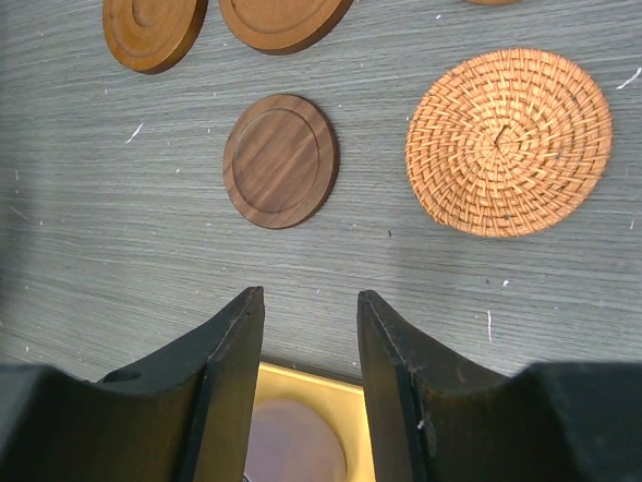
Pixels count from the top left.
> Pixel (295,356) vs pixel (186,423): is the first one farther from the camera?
yes
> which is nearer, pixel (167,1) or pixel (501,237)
pixel (501,237)
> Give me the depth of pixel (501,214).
22.3 centimetres
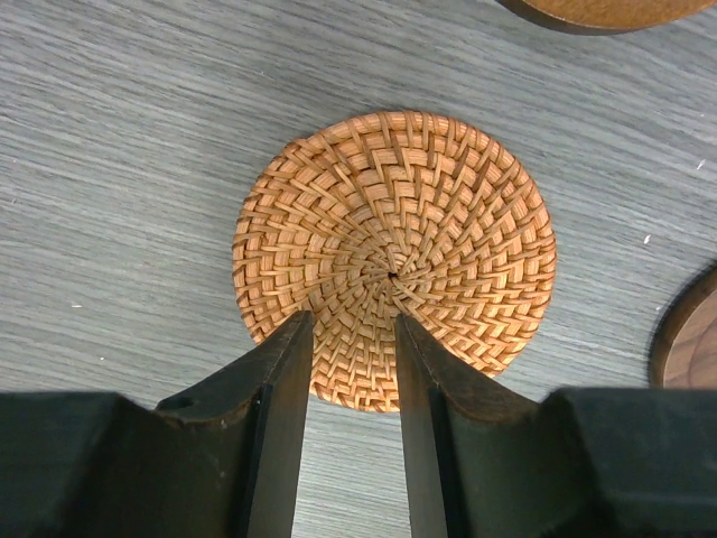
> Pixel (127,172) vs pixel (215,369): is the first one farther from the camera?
no
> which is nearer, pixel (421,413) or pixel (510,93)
pixel (421,413)
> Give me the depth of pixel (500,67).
12.7 centimetres
